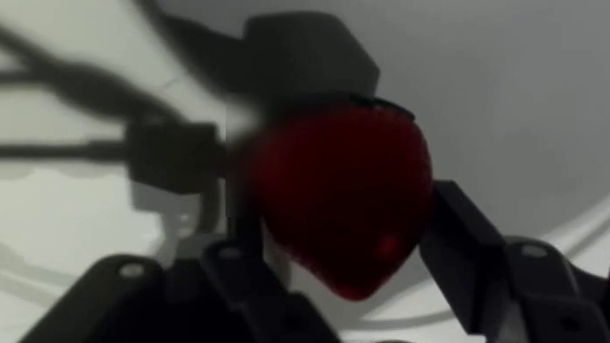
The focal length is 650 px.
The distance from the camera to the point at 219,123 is 0.18 m.
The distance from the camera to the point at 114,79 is 0.17 m.
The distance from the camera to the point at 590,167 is 0.22 m.
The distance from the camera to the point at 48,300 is 0.20 m.
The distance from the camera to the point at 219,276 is 0.12 m.
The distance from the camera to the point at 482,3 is 0.18 m.
